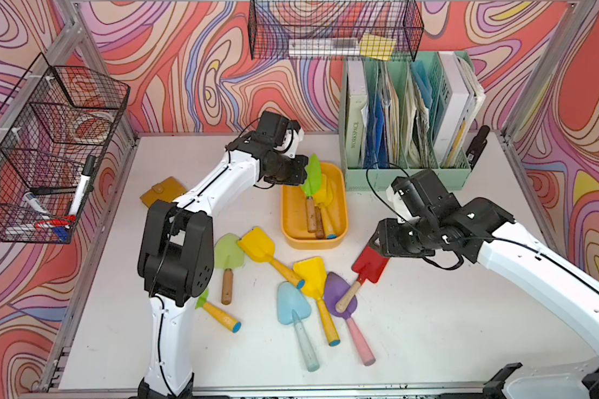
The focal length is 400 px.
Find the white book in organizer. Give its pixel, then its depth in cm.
(461, 112), 98.6 cm
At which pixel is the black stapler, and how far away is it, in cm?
(479, 143), 117.1 cm
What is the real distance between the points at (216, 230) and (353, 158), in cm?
41.3
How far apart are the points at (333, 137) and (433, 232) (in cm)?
68.9
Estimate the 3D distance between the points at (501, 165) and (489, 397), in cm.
68.1
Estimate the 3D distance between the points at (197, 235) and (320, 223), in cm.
50.2
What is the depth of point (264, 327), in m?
0.85
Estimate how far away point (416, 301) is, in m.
0.90
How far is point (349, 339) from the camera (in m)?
0.84
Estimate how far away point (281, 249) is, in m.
0.98
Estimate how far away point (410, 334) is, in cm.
85.6
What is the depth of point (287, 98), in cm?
117.7
